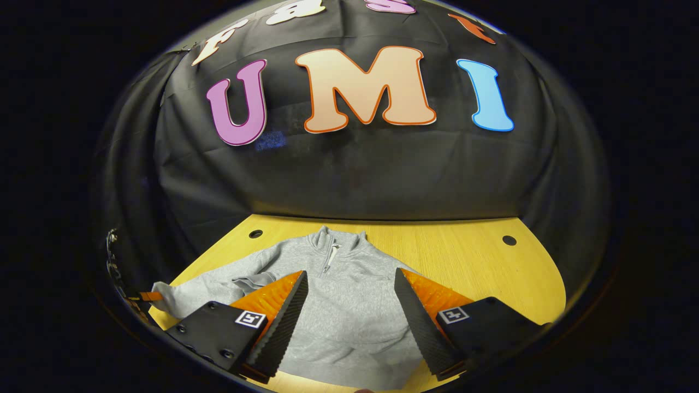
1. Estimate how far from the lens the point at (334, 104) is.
417 mm
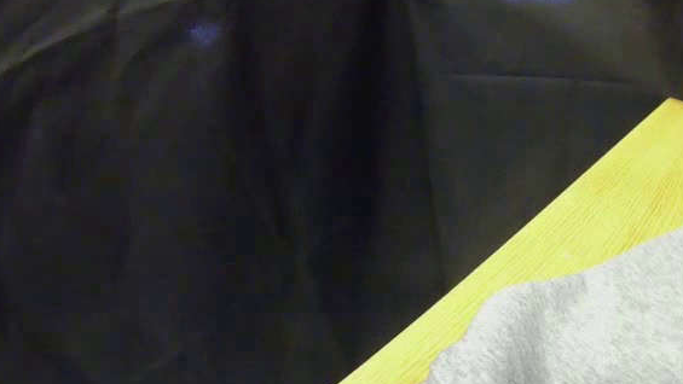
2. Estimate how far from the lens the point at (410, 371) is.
147 mm
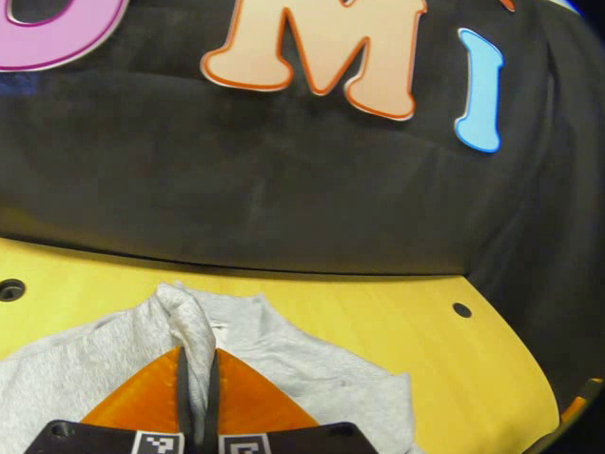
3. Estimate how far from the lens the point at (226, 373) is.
116 mm
